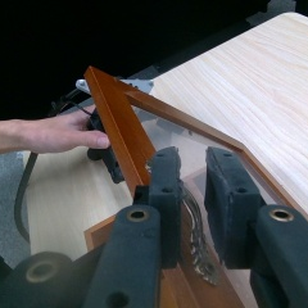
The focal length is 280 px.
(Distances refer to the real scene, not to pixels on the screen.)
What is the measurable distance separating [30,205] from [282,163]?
37.2 centimetres

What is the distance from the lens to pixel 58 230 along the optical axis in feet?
1.279

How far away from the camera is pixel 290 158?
0.347 metres

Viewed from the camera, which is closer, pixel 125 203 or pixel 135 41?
pixel 125 203

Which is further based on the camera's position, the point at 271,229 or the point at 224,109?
the point at 224,109

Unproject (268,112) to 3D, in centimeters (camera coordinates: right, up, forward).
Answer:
(17.1, 6.2, 40.7)

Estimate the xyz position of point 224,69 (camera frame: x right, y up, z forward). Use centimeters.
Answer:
(12.8, 15.4, 50.3)

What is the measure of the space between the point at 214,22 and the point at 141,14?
1.021ft

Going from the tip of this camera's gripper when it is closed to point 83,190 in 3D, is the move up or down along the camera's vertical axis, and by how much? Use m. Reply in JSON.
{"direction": "down", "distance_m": 0.048}

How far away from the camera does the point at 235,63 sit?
505 millimetres

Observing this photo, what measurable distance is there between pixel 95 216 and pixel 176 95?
0.251 metres

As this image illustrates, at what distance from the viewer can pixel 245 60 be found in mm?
501

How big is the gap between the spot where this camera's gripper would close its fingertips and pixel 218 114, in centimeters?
34.2

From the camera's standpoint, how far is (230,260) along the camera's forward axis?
0.082 m

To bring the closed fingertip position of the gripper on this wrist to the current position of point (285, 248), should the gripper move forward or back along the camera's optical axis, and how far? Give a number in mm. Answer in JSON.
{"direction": "back", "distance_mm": 54}

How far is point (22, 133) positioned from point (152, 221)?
34.8cm

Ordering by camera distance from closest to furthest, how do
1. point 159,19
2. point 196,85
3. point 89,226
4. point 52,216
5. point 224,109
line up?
point 89,226, point 52,216, point 224,109, point 196,85, point 159,19

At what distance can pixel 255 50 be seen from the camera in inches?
20.08

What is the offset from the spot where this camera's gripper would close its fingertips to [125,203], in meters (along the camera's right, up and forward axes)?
(-0.053, -0.061, 0.271)

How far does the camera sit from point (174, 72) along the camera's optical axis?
546 mm

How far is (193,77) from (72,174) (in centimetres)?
27.4

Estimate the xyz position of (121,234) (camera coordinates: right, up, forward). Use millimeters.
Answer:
(-7, -19, 65)

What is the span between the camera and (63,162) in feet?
1.569

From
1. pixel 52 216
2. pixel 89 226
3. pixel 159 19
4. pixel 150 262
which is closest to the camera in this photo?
pixel 150 262

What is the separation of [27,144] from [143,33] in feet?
2.271

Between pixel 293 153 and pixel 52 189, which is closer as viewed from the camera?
pixel 293 153

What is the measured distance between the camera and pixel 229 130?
1.342ft
